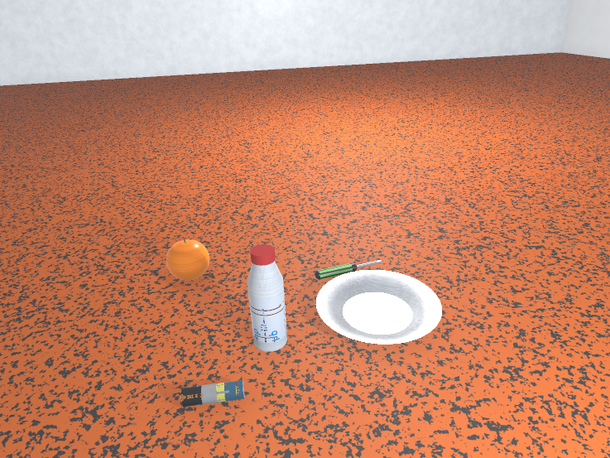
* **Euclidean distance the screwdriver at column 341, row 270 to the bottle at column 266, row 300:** 220 millimeters
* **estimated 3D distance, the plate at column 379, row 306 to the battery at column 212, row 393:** 277 millimeters
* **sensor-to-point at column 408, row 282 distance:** 686 millimeters
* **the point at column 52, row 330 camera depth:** 637 millimeters
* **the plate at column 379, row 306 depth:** 655 millimeters
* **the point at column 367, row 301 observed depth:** 669 millimeters
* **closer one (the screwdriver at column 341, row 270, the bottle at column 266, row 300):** The bottle
